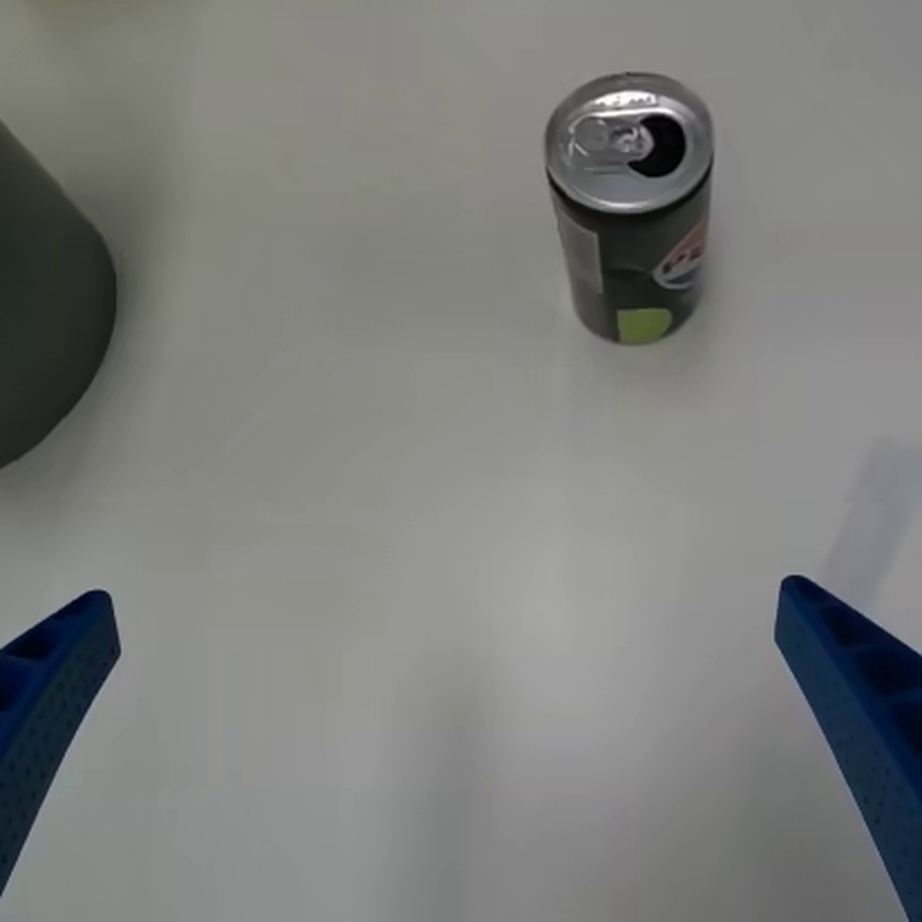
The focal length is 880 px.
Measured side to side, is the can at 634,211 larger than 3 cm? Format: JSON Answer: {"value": true}
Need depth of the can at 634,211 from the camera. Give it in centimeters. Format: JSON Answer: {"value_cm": 26.6}
